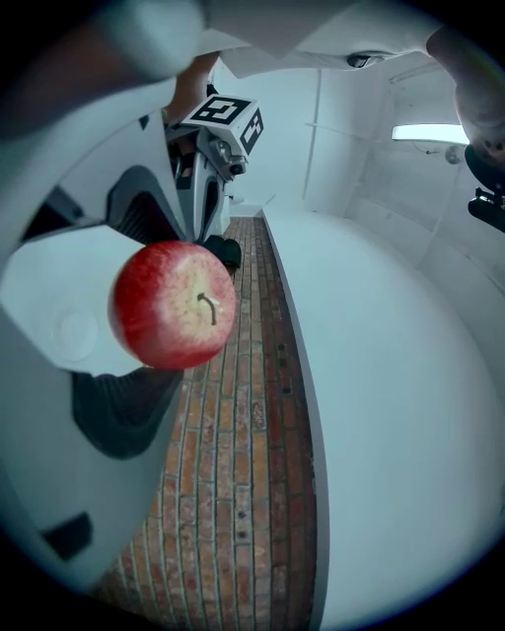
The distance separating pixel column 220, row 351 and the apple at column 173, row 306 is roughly 24.5 inches.
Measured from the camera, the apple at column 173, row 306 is 2.4 inches away.
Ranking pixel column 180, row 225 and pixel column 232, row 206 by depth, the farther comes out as pixel column 232, row 206.
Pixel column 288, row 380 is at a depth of 22.4 inches.
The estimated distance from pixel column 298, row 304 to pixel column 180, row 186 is 24.4 inches.
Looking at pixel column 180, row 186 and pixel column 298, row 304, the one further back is pixel column 298, row 304.
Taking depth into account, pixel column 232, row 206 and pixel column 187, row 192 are 97.5 inches apart.
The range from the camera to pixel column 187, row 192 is 5.0 inches.
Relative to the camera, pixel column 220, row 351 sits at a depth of 25.4 inches.
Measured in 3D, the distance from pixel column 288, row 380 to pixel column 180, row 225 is 24.7 inches.
